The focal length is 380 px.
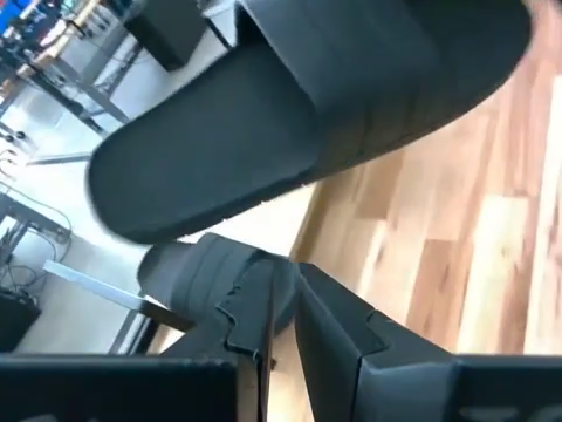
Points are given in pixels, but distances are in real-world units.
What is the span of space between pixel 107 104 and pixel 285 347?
3692 millimetres

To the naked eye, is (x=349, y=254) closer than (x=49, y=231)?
Yes

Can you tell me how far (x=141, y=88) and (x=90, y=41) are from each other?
59.7 centimetres

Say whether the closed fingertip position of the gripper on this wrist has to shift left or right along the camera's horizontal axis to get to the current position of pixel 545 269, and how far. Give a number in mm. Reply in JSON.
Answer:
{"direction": "right", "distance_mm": 216}

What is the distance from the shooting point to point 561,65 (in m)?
0.425

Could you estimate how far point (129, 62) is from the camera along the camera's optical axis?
372.1cm

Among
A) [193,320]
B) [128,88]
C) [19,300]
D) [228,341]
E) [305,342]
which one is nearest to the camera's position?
[228,341]

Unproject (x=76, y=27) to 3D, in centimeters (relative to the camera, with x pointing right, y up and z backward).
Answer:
(-173.1, 155.4, -308.7)

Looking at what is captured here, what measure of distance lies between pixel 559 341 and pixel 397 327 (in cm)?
30.5

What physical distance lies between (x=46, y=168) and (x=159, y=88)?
1.515 m

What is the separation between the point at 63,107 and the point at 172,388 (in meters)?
4.430

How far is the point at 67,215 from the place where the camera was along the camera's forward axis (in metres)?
3.100

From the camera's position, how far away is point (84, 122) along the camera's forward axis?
373.1 cm

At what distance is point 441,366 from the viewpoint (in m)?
0.038

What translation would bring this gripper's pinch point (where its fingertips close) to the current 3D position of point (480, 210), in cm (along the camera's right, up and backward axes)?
(19.1, 2.1, -27.2)

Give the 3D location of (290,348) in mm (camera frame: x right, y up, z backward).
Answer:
(10, -148, -408)

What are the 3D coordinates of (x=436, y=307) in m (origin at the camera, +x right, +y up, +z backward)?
(0.141, -0.088, -0.355)

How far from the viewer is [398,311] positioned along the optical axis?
0.370m

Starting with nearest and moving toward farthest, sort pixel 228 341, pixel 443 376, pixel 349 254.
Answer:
pixel 443 376
pixel 228 341
pixel 349 254

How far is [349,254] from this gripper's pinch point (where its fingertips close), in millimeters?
332

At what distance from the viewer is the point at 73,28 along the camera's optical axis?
3.080 m

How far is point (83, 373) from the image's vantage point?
0.032m

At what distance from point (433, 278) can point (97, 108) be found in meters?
3.966

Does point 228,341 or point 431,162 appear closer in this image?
point 228,341

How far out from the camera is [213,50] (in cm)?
335.5

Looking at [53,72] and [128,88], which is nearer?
[53,72]

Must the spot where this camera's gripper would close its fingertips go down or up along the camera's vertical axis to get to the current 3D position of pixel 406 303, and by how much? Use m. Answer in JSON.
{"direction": "down", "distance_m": 0.068}
